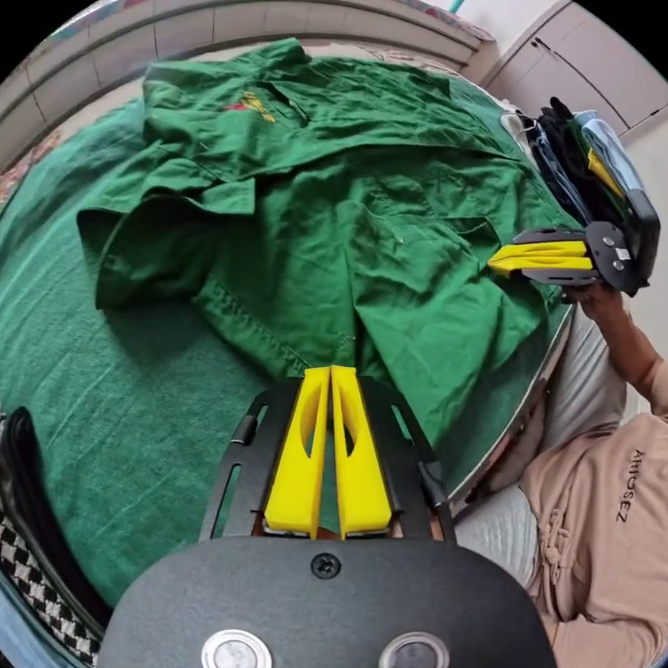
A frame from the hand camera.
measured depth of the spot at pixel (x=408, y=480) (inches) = 2.6
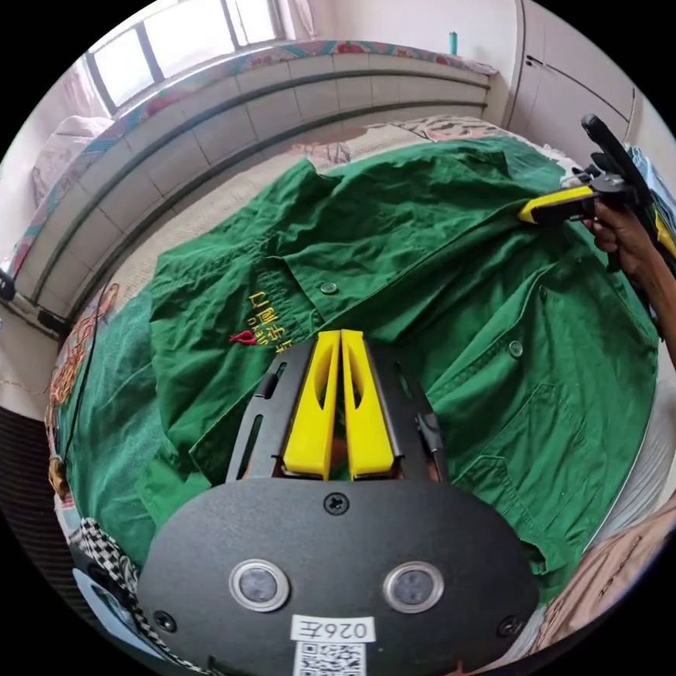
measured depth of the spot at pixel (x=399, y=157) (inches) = 13.3
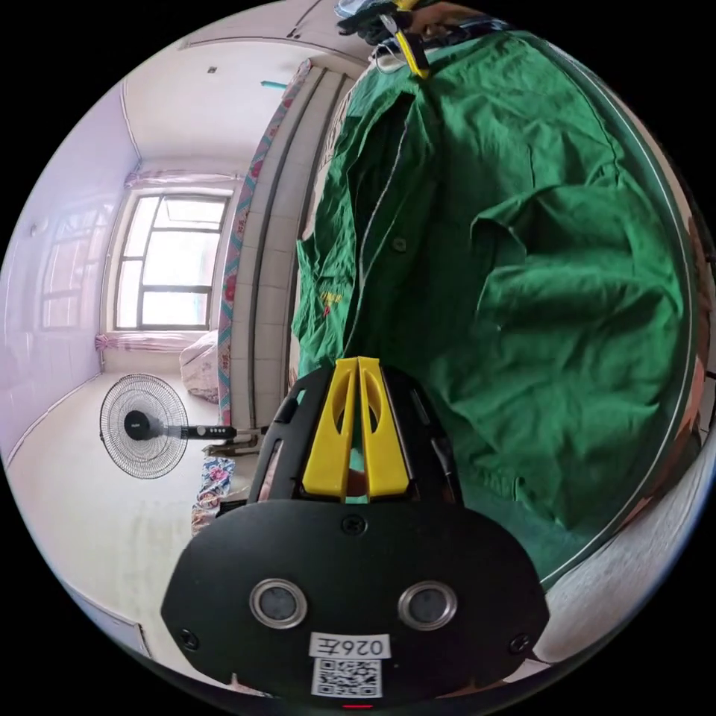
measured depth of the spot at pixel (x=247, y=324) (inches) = 55.1
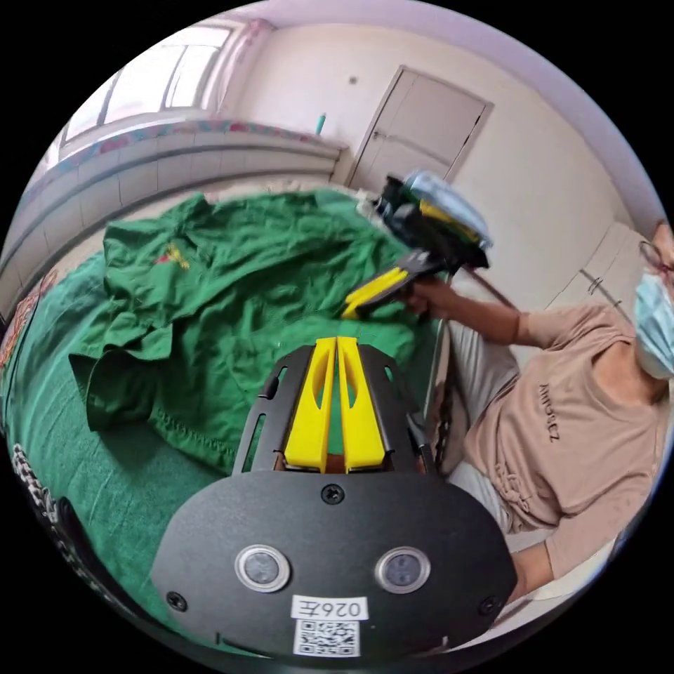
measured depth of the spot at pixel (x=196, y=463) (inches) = 7.7
